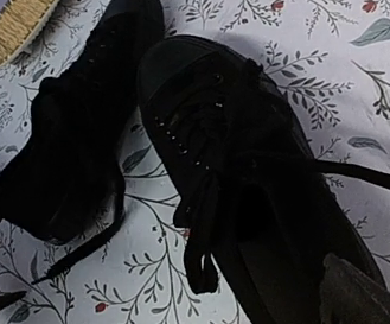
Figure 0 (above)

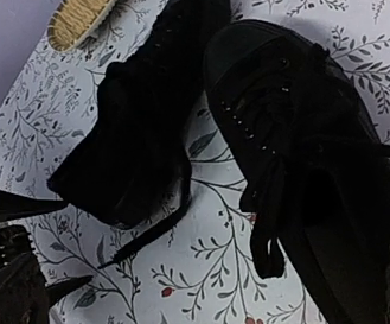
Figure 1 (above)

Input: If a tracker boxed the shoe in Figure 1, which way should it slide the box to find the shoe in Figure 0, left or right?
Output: Left.
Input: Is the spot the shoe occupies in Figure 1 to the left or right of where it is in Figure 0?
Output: Right.
